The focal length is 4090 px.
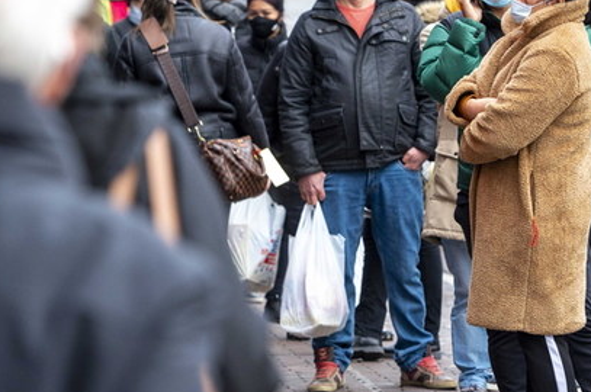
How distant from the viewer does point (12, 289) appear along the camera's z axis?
4.08 metres

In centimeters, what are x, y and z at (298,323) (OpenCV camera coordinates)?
(1, 53, 1708)

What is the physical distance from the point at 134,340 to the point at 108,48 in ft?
47.5

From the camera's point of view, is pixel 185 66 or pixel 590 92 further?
pixel 185 66

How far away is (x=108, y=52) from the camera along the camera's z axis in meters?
18.5

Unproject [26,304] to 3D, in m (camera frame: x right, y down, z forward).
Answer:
(-0.27, 0.11, 4.07)

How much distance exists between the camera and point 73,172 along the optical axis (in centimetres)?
444

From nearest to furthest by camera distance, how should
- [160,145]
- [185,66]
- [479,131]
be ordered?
1. [160,145]
2. [479,131]
3. [185,66]

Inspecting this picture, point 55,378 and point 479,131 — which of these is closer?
point 55,378

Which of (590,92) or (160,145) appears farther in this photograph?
(590,92)

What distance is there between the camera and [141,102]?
5451 mm

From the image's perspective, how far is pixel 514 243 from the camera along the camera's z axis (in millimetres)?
13680

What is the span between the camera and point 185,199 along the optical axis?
5.42 meters

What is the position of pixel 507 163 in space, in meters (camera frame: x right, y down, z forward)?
(0.71, -0.11, 13.68)

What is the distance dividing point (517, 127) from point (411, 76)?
14.7 feet

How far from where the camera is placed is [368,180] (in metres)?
17.8

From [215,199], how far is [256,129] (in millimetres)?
11538

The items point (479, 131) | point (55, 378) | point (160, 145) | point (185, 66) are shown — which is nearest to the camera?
point (55, 378)

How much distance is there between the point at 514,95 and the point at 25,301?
30.4ft

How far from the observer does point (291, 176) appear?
706 inches

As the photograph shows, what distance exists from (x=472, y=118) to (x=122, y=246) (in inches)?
384

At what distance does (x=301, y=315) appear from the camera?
1711 cm

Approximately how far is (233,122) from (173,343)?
12.8 m
